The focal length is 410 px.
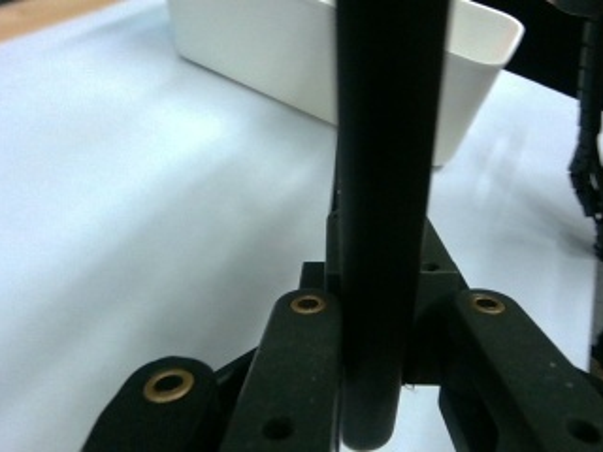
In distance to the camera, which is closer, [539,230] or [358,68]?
[358,68]

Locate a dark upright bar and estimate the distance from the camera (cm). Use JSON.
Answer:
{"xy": [387, 189], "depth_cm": 5.8}

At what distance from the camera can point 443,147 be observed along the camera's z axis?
298 mm

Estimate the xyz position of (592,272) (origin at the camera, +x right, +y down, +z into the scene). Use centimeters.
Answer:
(20.3, 3.2, 26.8)

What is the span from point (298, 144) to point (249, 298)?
142mm

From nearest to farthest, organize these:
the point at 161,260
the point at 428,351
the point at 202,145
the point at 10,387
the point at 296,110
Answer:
the point at 428,351
the point at 10,387
the point at 161,260
the point at 202,145
the point at 296,110

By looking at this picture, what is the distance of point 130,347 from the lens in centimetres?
20.5

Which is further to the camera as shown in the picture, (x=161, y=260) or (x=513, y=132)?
(x=513, y=132)

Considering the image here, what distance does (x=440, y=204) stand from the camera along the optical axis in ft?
0.969

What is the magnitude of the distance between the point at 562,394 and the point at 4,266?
10.21 inches

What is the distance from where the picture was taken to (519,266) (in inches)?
10.43

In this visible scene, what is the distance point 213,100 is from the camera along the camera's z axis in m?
0.347

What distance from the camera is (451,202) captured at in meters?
0.298

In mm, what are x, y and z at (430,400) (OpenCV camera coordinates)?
(65, 88, 201)

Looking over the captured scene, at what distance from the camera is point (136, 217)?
25.8 cm

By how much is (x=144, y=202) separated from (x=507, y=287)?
9.35 inches

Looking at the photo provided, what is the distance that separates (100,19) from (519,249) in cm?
43.3

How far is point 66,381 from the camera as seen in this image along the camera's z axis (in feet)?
0.632
